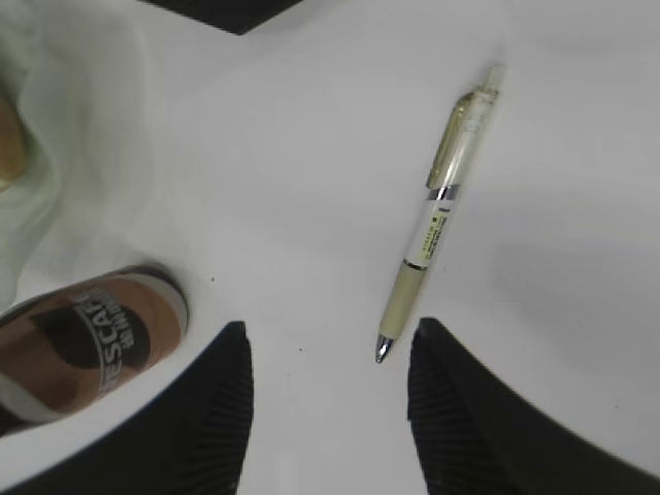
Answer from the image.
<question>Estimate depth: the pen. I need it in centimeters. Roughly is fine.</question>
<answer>About 23 cm</answer>
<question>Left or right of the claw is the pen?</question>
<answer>Right</answer>
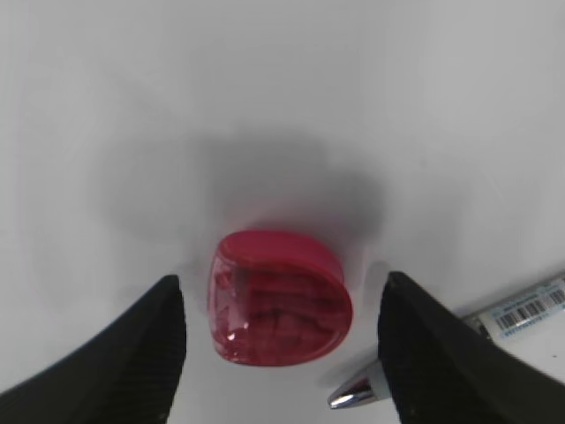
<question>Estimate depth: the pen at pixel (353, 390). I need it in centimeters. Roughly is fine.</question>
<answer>About 14 cm</answer>
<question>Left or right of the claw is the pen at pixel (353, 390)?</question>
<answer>Right</answer>
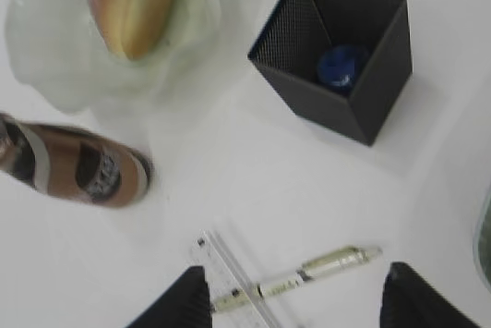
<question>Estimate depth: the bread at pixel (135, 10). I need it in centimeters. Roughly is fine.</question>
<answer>About 38 cm</answer>
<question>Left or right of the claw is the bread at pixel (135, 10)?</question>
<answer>Left</answer>
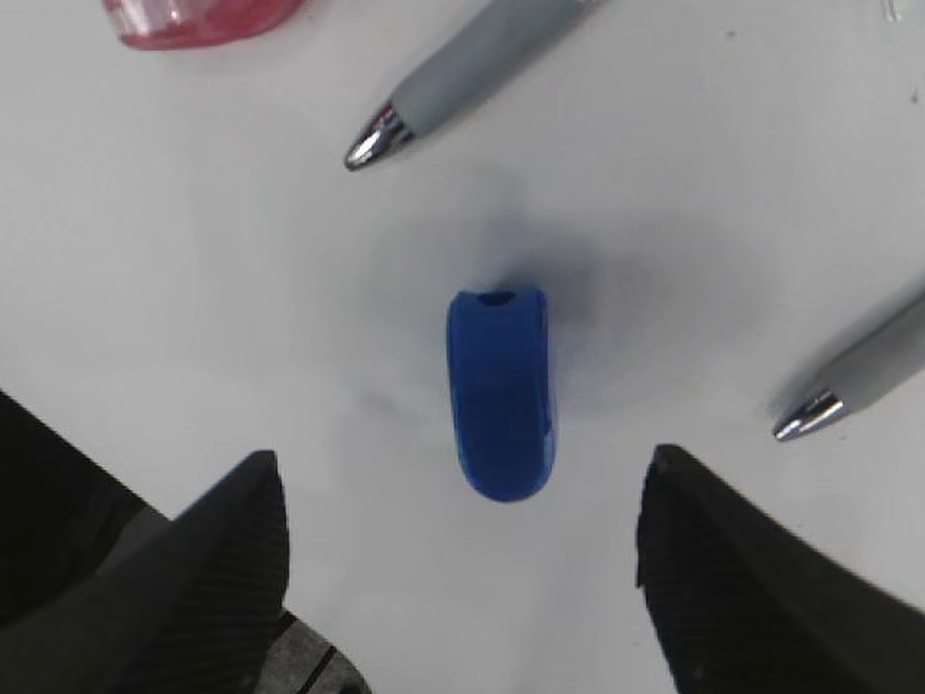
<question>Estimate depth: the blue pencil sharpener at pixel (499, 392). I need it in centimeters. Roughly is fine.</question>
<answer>About 13 cm</answer>
